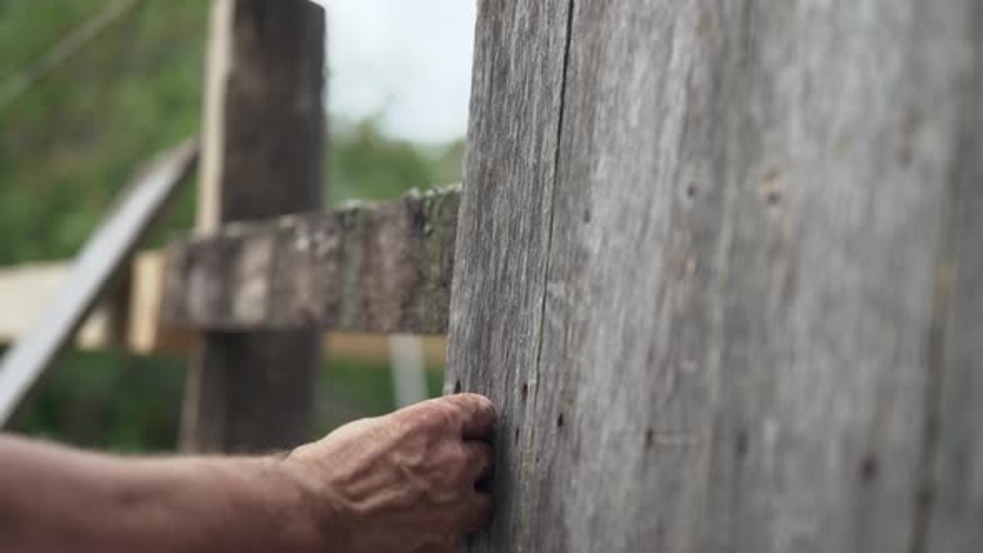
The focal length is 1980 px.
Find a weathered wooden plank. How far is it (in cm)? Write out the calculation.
Position in the image: (322, 270)
Endpoints: (165, 290), (452, 254)
Size in pixels = sqrt((452 - 165)^2 + (290 - 254)^2) = 289 px
Physical size ≈ 30.0 cm
Distance = focal length * physical size / size in pixels = 1980 * 30.0 / 289 = 205.5 cm
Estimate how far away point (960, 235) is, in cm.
121.8
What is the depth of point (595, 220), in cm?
143.5
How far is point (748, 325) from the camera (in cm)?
130.3
